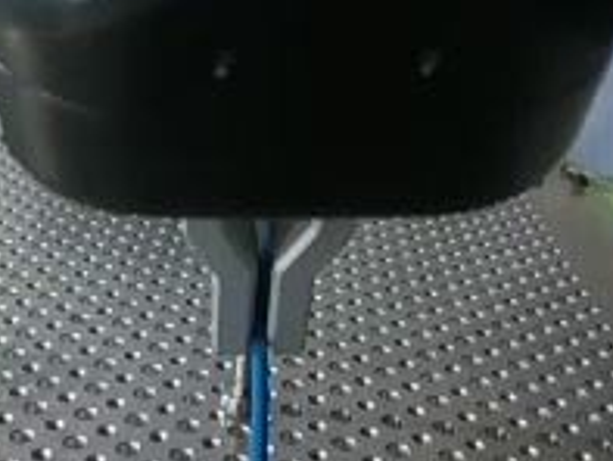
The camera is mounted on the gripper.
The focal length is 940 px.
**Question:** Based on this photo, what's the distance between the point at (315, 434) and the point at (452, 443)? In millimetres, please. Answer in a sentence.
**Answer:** The real-world distance between the point at (315, 434) and the point at (452, 443) is approximately 53 mm.

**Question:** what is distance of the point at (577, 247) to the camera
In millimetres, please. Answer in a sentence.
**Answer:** Relative to the camera, the point at (577, 247) sits at a depth of 592 mm.

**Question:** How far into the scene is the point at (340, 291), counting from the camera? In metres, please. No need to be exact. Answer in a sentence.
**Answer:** The estimated depth of the point at (340, 291) from the camera is 0.49 m.

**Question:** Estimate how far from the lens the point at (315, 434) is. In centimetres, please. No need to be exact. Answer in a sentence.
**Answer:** Along the camera's viewing axis, the point at (315, 434) is 36 cm out.

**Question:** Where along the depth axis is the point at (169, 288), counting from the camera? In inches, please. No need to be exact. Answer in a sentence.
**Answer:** The camera sees the point at (169, 288) at a depth of 19 in.

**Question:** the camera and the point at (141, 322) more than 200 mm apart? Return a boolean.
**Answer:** True

